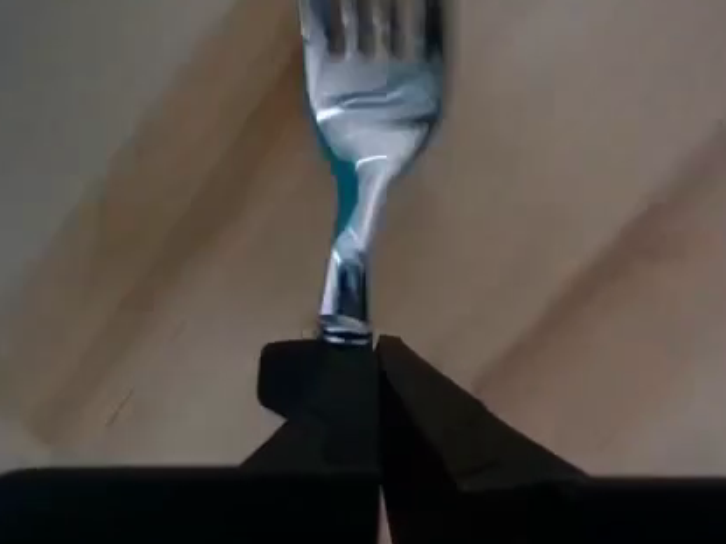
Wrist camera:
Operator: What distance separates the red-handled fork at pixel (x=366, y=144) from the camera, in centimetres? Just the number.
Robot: 10.8
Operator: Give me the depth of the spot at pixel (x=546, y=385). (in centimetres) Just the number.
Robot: 13.3
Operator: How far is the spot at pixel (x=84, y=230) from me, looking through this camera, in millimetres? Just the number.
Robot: 110
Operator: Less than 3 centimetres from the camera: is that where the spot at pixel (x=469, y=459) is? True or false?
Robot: False.
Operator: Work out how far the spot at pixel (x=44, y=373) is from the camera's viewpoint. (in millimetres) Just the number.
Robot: 117
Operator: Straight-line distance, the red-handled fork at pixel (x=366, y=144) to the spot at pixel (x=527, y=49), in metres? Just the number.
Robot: 0.037
